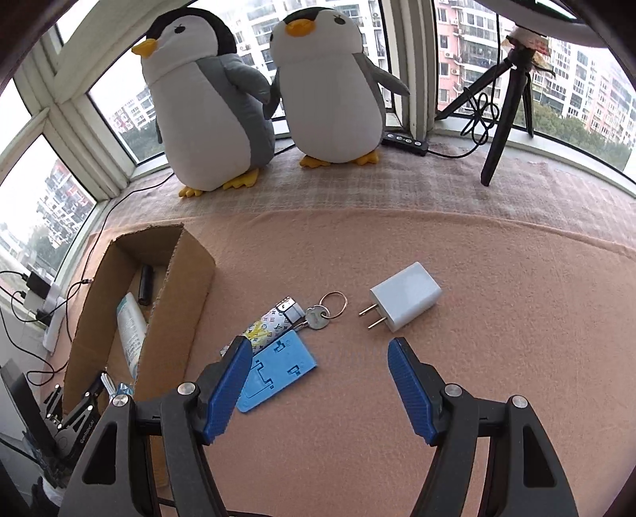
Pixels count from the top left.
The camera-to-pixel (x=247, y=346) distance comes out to 107 millimetres.
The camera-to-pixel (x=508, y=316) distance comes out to 164 millimetres.
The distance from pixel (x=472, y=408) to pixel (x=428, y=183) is 256 millimetres.
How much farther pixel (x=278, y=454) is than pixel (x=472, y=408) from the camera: 93 millimetres.
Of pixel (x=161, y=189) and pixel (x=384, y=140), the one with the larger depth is pixel (x=161, y=189).
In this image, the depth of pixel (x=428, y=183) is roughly 253 millimetres.
